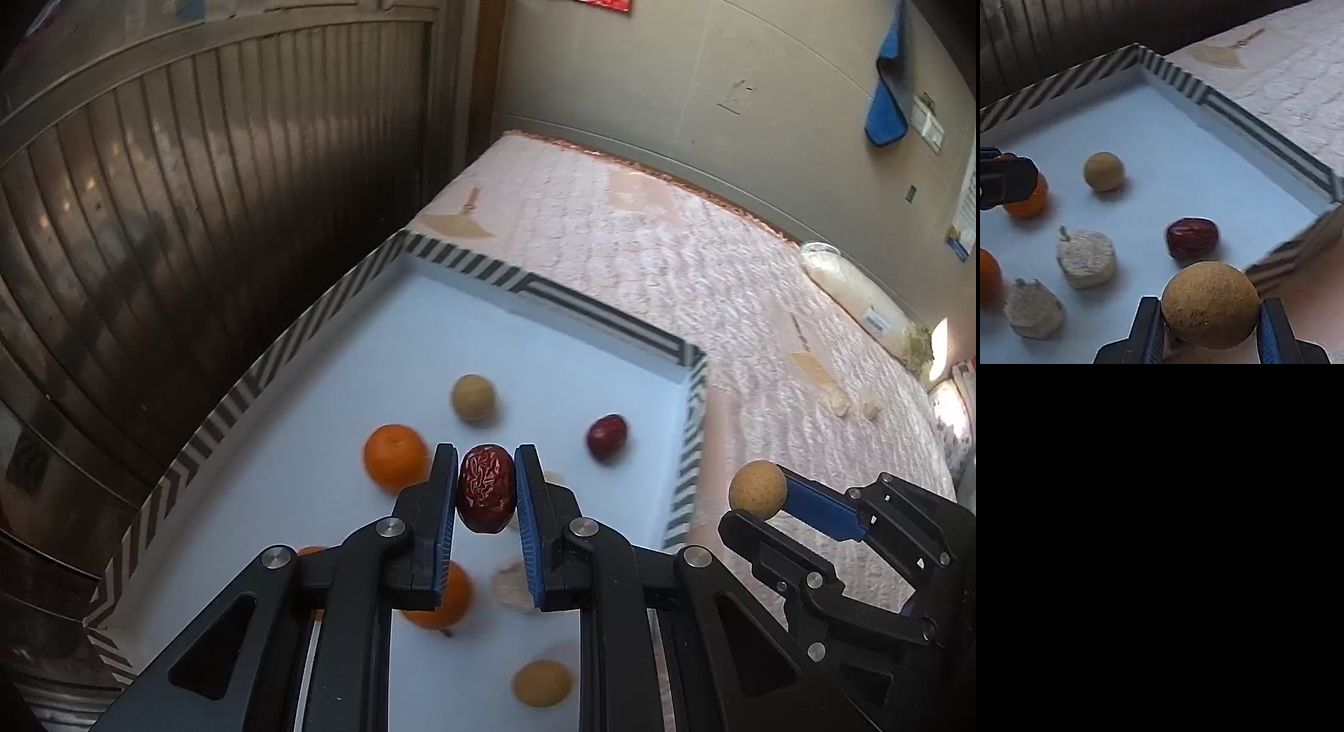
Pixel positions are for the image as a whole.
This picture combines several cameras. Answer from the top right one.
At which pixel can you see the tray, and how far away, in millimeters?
(1306,162), 216 millimeters

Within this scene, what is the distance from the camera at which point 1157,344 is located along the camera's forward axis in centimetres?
10.5

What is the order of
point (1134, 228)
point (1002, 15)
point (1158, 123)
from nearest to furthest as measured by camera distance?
1. point (1134, 228)
2. point (1158, 123)
3. point (1002, 15)

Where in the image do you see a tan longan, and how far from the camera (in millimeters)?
[1210, 304], 108 millimeters

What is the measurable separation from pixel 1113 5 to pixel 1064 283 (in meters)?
0.367

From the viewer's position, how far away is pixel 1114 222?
0.783ft

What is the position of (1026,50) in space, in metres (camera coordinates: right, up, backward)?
(-0.151, 0.146, -0.416)

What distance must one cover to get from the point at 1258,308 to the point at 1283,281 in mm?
91

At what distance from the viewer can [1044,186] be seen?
24.8 cm

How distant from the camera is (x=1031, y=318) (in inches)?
6.97

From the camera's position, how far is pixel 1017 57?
41.2 centimetres

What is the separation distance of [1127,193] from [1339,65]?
0.813ft

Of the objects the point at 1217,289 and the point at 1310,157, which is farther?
the point at 1310,157

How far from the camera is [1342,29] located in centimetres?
42.2

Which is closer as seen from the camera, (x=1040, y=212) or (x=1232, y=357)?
(x=1232, y=357)

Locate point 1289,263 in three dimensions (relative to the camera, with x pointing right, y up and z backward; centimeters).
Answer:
(6.1, -3.9, -18.5)

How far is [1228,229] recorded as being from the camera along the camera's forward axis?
22.5 centimetres

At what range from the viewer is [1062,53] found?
0.449 metres

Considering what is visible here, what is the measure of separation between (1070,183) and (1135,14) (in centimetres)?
30.9
